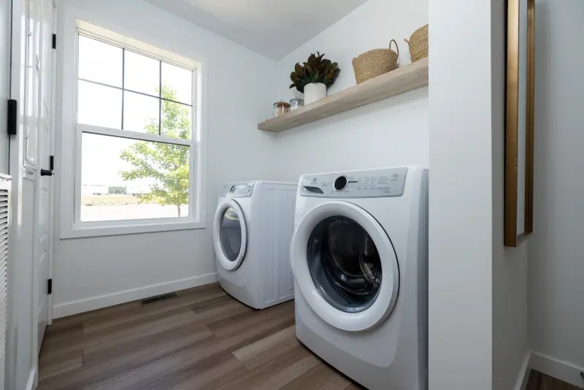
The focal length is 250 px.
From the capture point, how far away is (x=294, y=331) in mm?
1505

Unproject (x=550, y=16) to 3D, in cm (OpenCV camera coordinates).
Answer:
(122, -84, 119)

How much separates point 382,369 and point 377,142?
144cm

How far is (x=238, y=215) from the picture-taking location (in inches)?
73.2

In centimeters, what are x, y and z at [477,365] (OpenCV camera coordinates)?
(54, 50, 74)

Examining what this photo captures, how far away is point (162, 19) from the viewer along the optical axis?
6.81 feet

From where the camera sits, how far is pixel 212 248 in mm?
2334

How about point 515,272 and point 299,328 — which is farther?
point 299,328

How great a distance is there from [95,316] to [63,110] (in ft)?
4.50

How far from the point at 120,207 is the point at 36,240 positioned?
1.06 meters

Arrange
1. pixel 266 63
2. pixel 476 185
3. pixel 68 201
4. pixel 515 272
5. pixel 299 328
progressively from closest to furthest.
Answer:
pixel 476 185, pixel 515 272, pixel 299 328, pixel 68 201, pixel 266 63

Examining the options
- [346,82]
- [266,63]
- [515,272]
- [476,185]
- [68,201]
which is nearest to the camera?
[476,185]

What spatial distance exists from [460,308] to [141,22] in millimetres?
2672

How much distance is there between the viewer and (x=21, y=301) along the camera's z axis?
0.84 m

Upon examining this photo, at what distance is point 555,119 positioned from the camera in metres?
1.17

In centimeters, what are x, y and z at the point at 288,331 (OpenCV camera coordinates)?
(-2, 81, 151)

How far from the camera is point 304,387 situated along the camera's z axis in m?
1.08

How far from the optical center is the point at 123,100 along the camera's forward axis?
6.58ft

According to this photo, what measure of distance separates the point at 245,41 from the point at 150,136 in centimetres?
131

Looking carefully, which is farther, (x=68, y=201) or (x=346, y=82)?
(x=346, y=82)

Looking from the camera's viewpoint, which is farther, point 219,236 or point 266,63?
point 266,63

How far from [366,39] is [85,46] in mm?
2100

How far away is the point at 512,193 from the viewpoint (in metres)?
0.79
